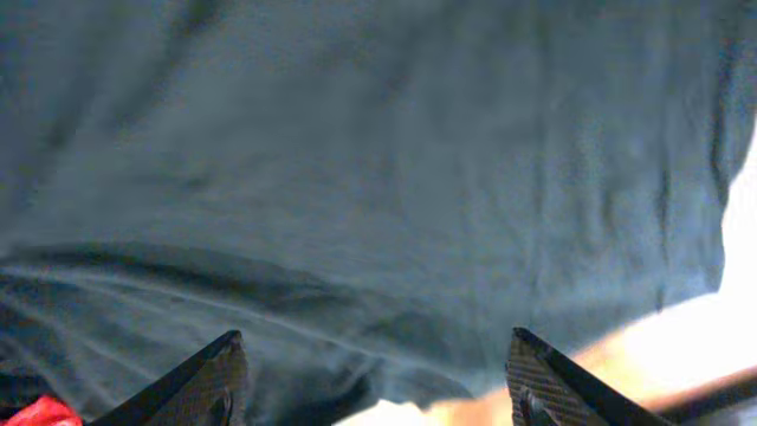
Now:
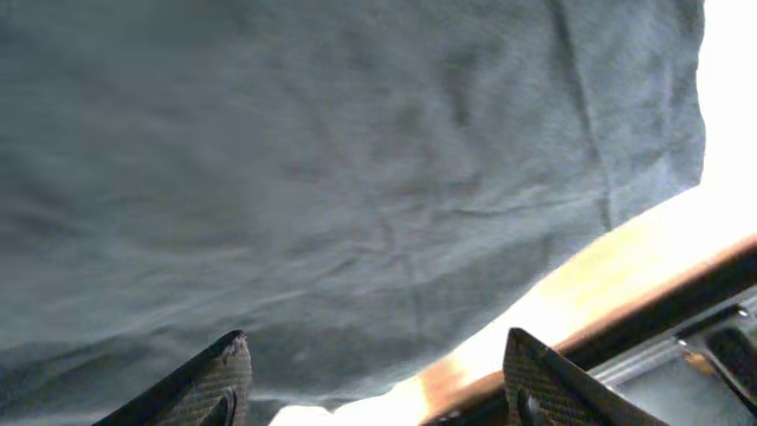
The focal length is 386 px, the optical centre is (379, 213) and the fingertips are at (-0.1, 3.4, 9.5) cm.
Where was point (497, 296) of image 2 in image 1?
[580, 340]
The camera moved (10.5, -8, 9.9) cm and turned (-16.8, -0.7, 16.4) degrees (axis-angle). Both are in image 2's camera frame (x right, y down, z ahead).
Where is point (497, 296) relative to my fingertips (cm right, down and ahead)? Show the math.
Match in image 1: (580, 340)
Lens distortion: small
Corrected for the turn = (580, 340) rotated by (16.8, 0.7, -16.4) degrees = (591, 164)
Parallax in y = 164 − 296 = -132 px
Pixels from centre = 164 − 213 = -49 px
Depth = (focal length × move down − pixels from centre × move ahead) ÷ parallax = (386 × (-8) − (-49) × 9.9) ÷ (-132) = (-3088 − (-485.1)) ÷ (-132) = -2602.9 ÷ (-132) = 19.7 cm
Right of the camera = (x − centre x) × depth ÷ focal length = (497 − 379) × 19.7 ÷ 386 = 6.0 cm
Down from the camera = (y − centre y) × depth ÷ focal length = (296 − 213) × 19.7 ÷ 386 = 4.2 cm
Offset = (right, down, depth) − fingertips = (6.0, 4.2, 19.7) − (-0.1, 3.4, 9.5) = (6.1, 0.8, 10.2) cm
Between the fingers? no
